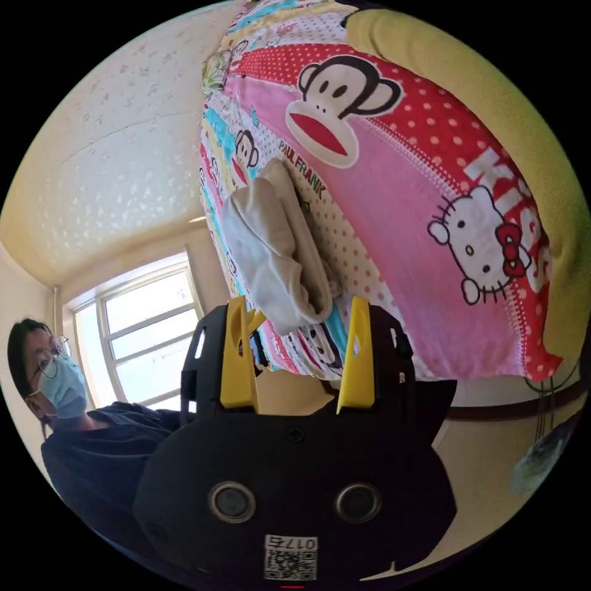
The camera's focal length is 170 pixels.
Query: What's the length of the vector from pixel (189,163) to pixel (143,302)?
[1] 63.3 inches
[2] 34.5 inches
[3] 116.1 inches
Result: [1] 63.3 inches
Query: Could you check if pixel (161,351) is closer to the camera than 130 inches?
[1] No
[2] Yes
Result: [2] Yes
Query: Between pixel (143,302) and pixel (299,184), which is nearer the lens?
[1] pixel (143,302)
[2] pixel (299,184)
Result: [2] pixel (299,184)
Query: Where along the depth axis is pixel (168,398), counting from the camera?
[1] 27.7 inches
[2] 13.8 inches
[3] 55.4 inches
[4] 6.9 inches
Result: [3] 55.4 inches
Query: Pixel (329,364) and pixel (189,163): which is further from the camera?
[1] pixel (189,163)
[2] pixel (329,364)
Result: [1] pixel (189,163)
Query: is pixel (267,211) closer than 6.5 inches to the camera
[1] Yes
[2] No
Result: [2] No
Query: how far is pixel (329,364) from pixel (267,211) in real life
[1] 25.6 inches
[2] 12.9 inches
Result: [2] 12.9 inches
